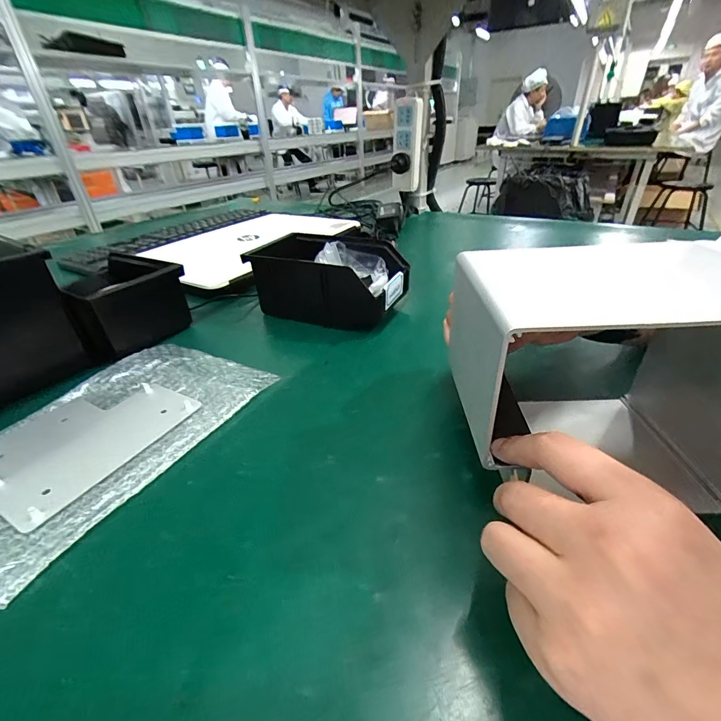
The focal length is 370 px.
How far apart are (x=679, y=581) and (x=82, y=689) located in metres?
0.238

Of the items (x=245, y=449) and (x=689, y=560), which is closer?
(x=689, y=560)

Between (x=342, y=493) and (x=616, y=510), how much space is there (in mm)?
155

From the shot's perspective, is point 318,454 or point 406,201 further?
point 406,201

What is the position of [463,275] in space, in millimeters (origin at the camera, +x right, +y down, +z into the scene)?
(68, -56, 246)

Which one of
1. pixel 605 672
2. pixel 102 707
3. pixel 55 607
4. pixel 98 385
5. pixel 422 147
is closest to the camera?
pixel 605 672

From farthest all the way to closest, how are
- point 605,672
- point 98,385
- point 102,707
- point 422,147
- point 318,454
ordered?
point 422,147 > point 98,385 > point 318,454 > point 102,707 > point 605,672

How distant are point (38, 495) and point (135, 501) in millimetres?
68

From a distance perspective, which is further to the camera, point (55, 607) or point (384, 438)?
point (384, 438)

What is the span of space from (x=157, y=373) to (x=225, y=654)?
0.259 m

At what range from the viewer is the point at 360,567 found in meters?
0.202

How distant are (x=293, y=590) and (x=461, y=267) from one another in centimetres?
21.3

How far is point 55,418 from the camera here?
0.309 metres

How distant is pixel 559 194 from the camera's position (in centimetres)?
215.6

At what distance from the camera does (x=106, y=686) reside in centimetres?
16.4

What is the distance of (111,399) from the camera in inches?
12.94

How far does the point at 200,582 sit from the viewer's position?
20.1 cm

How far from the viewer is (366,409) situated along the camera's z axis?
1.023 ft

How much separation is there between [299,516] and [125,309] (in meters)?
0.279

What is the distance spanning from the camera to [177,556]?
21.3 cm

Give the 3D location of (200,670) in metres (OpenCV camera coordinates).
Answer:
(-0.073, 0.140, 0.168)

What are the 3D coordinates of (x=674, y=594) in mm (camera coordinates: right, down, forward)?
(93, 70, 110)

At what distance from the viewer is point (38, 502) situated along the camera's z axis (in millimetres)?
239
